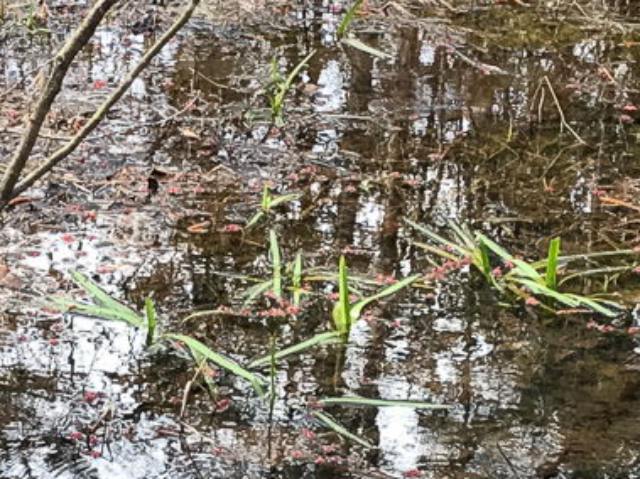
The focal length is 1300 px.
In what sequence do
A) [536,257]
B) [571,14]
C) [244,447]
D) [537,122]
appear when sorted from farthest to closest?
[571,14] > [537,122] > [536,257] > [244,447]

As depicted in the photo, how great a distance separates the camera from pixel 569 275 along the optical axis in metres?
5.68

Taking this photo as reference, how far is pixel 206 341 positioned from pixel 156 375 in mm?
292

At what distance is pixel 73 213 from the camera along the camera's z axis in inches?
235

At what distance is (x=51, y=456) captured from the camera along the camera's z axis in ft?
14.2

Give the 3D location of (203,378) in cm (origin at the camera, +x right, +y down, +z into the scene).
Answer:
(-44, 52, 484)

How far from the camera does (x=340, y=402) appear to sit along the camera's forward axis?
476 cm

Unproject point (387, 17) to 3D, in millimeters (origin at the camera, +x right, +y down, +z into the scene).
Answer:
(434, -1432, 8461)

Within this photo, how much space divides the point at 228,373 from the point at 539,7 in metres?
4.82

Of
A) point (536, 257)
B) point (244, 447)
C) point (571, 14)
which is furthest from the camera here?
point (571, 14)

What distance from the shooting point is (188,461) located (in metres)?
4.38

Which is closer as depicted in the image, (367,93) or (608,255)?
(608,255)

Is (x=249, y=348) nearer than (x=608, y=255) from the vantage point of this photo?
Yes

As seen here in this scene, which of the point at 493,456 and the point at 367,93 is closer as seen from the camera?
the point at 493,456

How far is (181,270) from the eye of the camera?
557 centimetres

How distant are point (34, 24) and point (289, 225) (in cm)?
275

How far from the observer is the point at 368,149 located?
6.80 metres

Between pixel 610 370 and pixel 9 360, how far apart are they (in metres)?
2.32

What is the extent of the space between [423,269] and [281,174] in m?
1.08

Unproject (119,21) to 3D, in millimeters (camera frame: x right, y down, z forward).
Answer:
(-1260, -1370, 8138)

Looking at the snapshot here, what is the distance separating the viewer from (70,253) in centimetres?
562

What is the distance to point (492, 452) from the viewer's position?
15.0 feet

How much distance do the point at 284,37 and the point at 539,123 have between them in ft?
5.81
